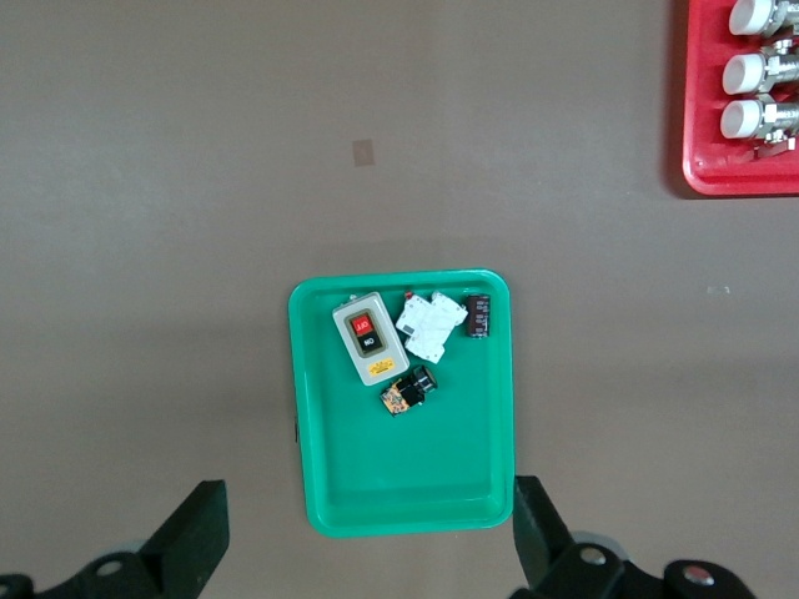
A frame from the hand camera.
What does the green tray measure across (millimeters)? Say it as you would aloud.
Two hundred sixty-four millimetres.
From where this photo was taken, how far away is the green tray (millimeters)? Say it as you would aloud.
Six hundred thirty-two millimetres.
